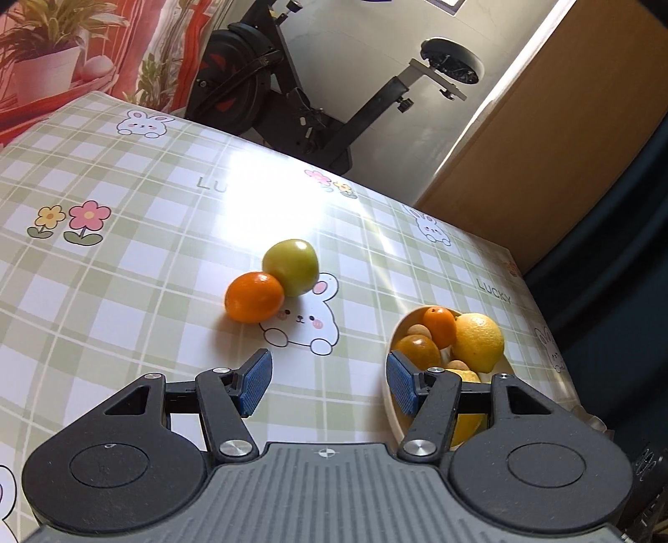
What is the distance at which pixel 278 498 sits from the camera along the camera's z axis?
0.149 ft

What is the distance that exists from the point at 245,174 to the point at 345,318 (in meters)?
0.20

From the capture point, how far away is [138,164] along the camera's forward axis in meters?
0.27

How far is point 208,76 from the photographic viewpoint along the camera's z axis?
929 mm

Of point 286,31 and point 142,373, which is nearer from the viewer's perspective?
point 142,373

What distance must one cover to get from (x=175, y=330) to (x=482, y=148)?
62.7cm

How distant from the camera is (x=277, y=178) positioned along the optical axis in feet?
1.21

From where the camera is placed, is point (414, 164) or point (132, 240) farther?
point (414, 164)

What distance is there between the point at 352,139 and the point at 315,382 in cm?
90.3

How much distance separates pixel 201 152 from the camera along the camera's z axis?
1.090 ft

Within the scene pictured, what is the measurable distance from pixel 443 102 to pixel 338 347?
1199 millimetres

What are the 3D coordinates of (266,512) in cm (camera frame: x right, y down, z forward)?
(-1.0, 3.9, 4.2)

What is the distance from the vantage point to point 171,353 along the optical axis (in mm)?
183

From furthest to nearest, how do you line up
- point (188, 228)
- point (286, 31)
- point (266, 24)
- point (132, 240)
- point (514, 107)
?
point (286, 31) > point (266, 24) > point (514, 107) > point (188, 228) > point (132, 240)

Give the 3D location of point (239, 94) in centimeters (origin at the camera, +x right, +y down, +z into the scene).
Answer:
(-31.6, -67.5, 94.8)

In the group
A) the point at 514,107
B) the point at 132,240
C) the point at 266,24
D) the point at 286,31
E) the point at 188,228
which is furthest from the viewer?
the point at 286,31

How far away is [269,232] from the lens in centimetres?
30.0

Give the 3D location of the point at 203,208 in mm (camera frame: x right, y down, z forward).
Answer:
(-118, -71, 277)

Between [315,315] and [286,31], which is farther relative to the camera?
[286,31]

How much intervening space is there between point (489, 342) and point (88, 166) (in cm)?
43.8

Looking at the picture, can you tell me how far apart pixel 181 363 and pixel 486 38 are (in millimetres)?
1307

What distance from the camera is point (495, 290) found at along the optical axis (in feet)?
1.51

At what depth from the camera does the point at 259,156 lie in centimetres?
38.4
